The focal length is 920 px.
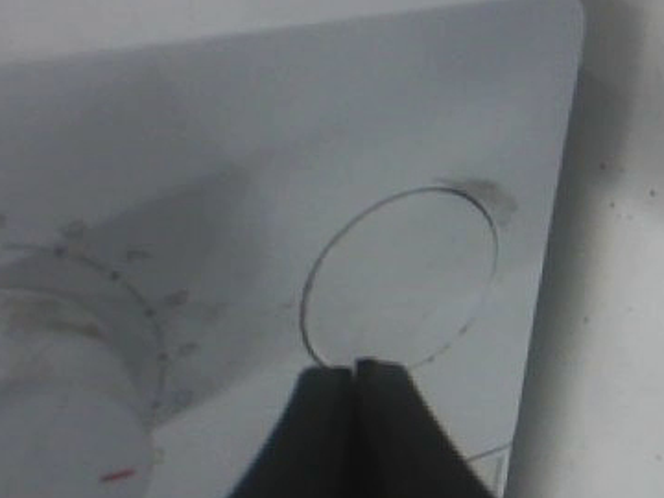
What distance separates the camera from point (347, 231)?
0.133m

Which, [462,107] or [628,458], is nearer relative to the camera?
[462,107]

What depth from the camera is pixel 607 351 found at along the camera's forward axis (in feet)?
0.569

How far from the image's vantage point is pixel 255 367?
0.455 ft

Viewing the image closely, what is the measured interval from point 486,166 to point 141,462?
0.065 metres

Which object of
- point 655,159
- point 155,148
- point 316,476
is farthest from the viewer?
point 655,159

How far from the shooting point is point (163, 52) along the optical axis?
0.108 meters

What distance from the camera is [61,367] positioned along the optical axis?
10.7cm

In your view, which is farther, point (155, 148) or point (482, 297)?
point (482, 297)

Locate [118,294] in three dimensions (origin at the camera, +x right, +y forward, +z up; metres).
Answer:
(-0.028, 0.121, -0.006)

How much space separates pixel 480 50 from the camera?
128 mm

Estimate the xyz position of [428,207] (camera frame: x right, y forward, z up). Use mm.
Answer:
(15, 138, 6)

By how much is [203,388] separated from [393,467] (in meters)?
0.052

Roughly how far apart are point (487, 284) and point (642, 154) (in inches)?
1.34

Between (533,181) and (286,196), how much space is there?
1.70 inches

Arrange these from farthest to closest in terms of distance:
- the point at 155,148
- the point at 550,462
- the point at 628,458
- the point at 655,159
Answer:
1. the point at 550,462
2. the point at 628,458
3. the point at 655,159
4. the point at 155,148

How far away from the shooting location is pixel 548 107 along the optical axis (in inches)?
5.44

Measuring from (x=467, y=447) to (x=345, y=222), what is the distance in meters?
0.063

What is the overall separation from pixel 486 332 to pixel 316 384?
0.056m

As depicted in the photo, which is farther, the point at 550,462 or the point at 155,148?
the point at 550,462

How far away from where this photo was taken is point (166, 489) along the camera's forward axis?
14.4 cm

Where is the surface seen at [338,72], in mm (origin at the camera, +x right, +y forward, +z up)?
(1, 119, 23)

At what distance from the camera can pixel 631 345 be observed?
0.167 m
